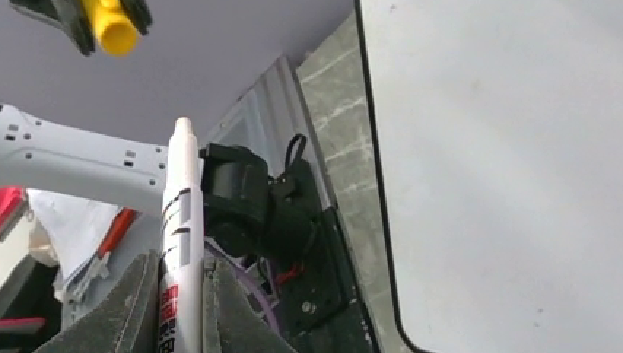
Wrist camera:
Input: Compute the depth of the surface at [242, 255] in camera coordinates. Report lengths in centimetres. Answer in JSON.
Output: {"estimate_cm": 61.1}
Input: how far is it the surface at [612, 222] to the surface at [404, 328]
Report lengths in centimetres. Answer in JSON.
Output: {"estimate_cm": 18.1}
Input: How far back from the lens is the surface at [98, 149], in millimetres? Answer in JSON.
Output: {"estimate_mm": 534}
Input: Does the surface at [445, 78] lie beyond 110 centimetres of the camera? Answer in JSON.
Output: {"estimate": false}
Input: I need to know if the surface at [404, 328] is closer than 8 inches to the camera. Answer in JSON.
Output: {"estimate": false}
